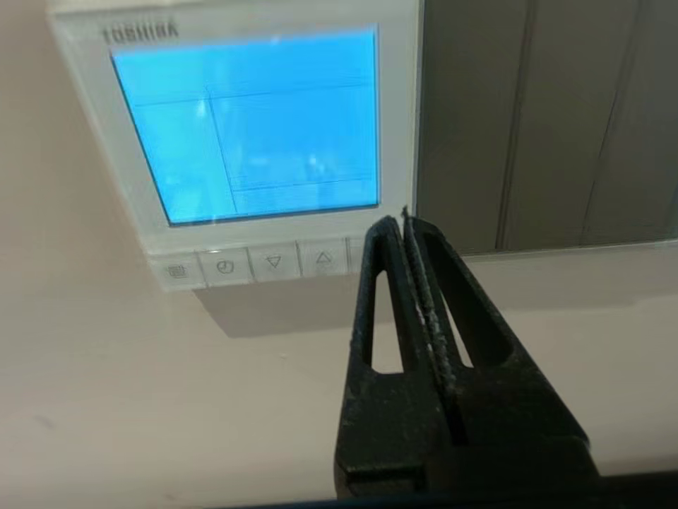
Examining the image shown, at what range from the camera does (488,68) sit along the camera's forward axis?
0.393 ft

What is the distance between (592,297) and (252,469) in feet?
0.633

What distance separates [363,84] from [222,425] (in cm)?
18.0

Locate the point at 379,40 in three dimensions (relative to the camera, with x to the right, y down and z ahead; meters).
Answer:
(0.010, -0.052, 0.110)

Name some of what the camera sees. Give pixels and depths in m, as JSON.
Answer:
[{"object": "dark switch plates", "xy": [593, 120], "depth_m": 0.129}, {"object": "buttons", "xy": [250, 264], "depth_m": 0.148}]

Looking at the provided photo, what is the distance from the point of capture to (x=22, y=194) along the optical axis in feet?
0.488

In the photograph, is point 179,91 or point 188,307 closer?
point 179,91

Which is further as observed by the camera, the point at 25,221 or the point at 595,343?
the point at 595,343

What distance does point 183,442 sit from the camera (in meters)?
0.232

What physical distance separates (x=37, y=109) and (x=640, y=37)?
16.8 centimetres

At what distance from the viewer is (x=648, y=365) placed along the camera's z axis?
220 mm

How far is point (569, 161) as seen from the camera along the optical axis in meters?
0.136

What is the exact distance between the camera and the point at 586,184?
14.0cm

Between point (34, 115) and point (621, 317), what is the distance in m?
0.235

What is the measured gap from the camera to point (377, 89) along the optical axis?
0.118 meters

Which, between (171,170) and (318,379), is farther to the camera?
(318,379)

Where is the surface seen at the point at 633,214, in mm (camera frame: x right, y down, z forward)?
(95, -13, 146)

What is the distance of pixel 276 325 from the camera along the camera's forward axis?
0.618ft
